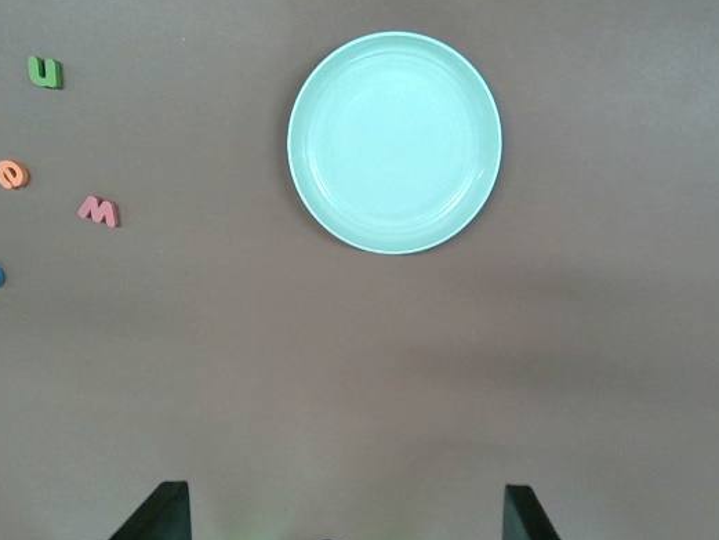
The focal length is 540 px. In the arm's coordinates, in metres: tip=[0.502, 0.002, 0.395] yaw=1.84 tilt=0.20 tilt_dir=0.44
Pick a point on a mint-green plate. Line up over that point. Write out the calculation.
Mint-green plate: pixel (395, 142)
Going straight down, the gripper lands at: (358, 244)
Gap right in the image ≈ 0.038 m
Gap up in the image ≈ 0.095 m
Image right, in the arm's axes = (cos(yaw), sin(yaw)) = (cos(1.84), sin(1.84)) = (-0.266, 0.964)
Image up, in the arm's axes = (-sin(yaw), cos(yaw)) = (-0.964, -0.266)
Move = gap right * image right + gap up * image up = 0.038 * (-0.266, 0.964) + 0.095 * (-0.964, -0.266) = (-0.102, 0.011) m
Target = tip + move = (0.502, 0.002) + (-0.102, 0.011) = (0.400, 0.013) m
Length of the move = sqrt((-0.102)^2 + 0.011^2) = 0.103 m
Lined up before the move (within 0.02 m)? 0.103 >= 0.02, so no
